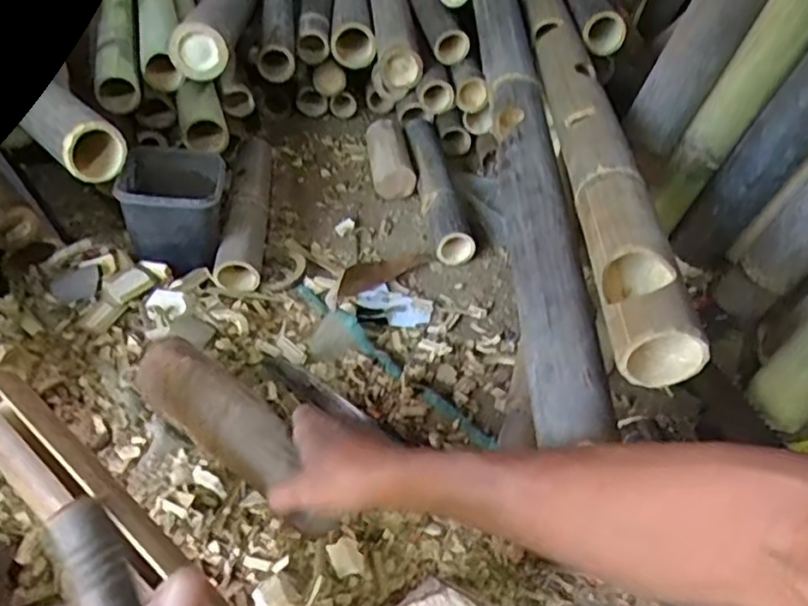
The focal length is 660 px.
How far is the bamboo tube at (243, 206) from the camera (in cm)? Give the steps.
Edges: (255, 137), (234, 293)
Real span ≈ 20.8 cm
Apparent span = √((255 - 234)² + (293 - 137)²) = 157 px
Depth = focal length · real span / apparent span = 660 · 20.8 / 157 = 87.4 cm
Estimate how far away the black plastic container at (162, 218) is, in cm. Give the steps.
Edges: (177, 148), (178, 276)
Real span ≈ 15.4 cm
Apparent span = √((178 - 177)² + (276 - 148)²) = 128 px
Depth = focal length · real span / apparent span = 660 · 15.4 / 128 = 79.4 cm
